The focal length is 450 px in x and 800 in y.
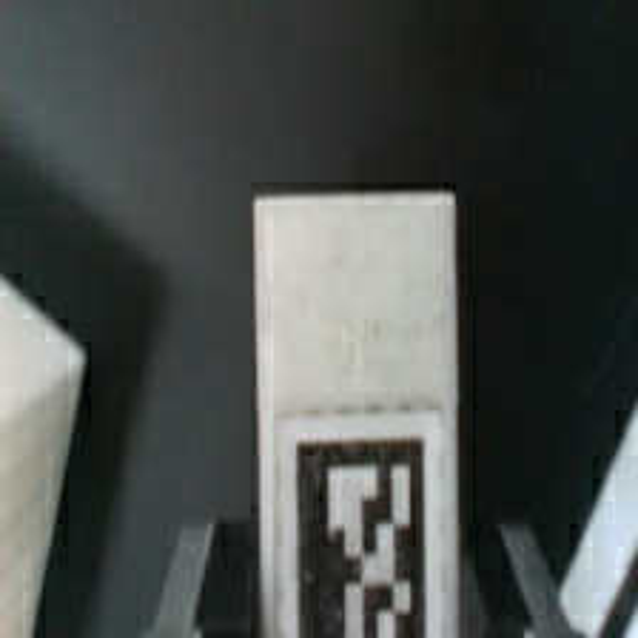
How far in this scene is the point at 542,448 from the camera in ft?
0.366

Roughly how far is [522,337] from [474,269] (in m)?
0.015

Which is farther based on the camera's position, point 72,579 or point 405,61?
point 72,579

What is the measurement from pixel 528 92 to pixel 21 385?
12.4 cm

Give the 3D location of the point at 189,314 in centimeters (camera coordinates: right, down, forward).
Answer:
(-3.6, 0.0, 12.1)

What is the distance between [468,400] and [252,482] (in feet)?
0.194

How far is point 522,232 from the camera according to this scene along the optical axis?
10.6cm

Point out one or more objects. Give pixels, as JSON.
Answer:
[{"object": "leg", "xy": [354, 343]}]

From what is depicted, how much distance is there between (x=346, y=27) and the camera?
0.106 meters

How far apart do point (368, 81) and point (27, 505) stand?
0.349 feet

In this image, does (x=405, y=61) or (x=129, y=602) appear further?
(x=129, y=602)

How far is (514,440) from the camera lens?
4.42 inches

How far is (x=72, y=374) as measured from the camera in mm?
121

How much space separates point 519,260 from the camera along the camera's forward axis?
107 millimetres

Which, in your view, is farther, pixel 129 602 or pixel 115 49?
pixel 129 602

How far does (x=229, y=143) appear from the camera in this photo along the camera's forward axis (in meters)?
0.113

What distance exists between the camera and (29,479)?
0.378 feet

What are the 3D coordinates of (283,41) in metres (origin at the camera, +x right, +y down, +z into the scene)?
(-0.010, -0.037, 0.109)
